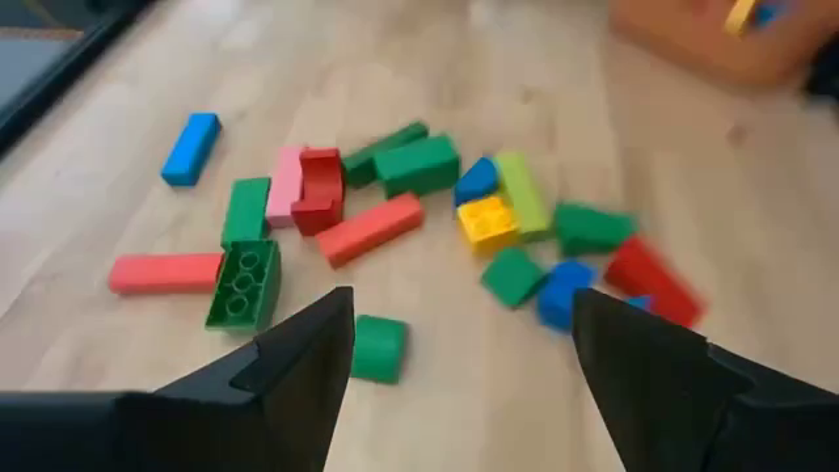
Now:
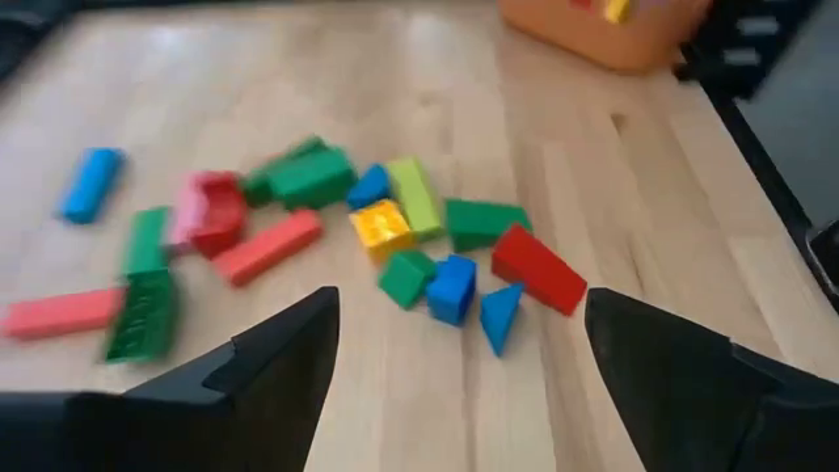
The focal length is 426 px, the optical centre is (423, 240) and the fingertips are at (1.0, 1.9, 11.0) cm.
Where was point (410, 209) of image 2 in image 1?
[518, 207]
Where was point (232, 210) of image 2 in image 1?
[334, 188]
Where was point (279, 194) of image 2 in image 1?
[383, 178]
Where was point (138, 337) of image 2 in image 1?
[237, 306]
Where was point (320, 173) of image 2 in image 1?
[426, 161]
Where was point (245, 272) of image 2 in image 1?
[345, 252]
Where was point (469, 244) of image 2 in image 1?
[579, 250]
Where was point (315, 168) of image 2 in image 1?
[421, 155]
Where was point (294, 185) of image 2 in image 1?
[399, 170]
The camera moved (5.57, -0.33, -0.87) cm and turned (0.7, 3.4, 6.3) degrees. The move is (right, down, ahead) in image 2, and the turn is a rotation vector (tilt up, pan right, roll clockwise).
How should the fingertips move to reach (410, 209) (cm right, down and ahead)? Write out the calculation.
In image 1: (518, 207)
Lens distortion: small
With the camera's turn undone = (518, 207) rotated by (-0.7, -3.4, -6.3) degrees = (488, 204)
Shift in x = 488 - 410 = 78 px
Pixels from centre = 488 - 423 = 65 px
Depth = (focal length × move right - pixels from centre × move ahead) / shift = (426 × 5.57 - 65 × (-0.87)) / 78 = (2372.82 - (-56.55)) / 78 = 2429.37 / 78 = 31.1 cm
Right of the camera = (x - centre x) × depth / focal length = (410 - 423) × 31.1 / 426 = -0.9 cm
Down from the camera = (y - centre y) × depth / focal length = (209 - 240) × 31.1 / 426 = -2.3 cm
Offset = (right, down, depth) - fingertips = (-0.9, -2.3, 31.1) - (1.0, 1.9, 11.0) = (-1.9, -4.2, 20.1) cm
Between the fingers? no
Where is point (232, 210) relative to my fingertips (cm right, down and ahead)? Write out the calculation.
In image 1: (334, 188)
Lens distortion: small
With the camera's turn undone = (334, 188) rotated by (-0.7, -3.4, -6.3) degrees = (302, 204)
Shift in x = 302 - 232 = 70 px
Pixels from centre = 302 - 423 = -121 px
Depth = (focal length × move right - pixels from centre × move ahead) / shift = (426 × 5.57 - (-121) × (-0.87)) / 70 = (2372.82 - 105.27) / 70 = 2267.55 / 70 = 32.4 cm
Right of the camera = (x - centre x) × depth / focal length = (232 - 423) × 32.4 / 426 = -14.5 cm
Down from the camera = (y - centre y) × depth / focal length = (210 - 240) × 32.4 / 426 = -2.3 cm
Offset = (right, down, depth) - fingertips = (-14.5, -2.3, 32.4) - (1.0, 1.9, 11.0) = (-15.5, -4.2, 21.4) cm
Between the fingers? no
